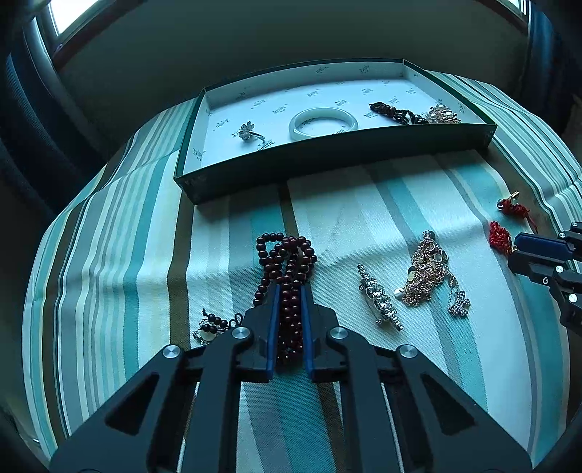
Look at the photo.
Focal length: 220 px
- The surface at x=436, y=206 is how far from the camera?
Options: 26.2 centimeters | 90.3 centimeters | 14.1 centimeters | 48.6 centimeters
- 14.1 centimeters
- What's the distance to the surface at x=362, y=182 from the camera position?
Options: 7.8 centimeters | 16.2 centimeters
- 16.2 centimeters
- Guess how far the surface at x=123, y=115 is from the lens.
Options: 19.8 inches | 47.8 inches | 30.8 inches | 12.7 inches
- 19.8 inches
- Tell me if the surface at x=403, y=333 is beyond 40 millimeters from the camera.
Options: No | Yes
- Yes
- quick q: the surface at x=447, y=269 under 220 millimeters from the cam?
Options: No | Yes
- Yes
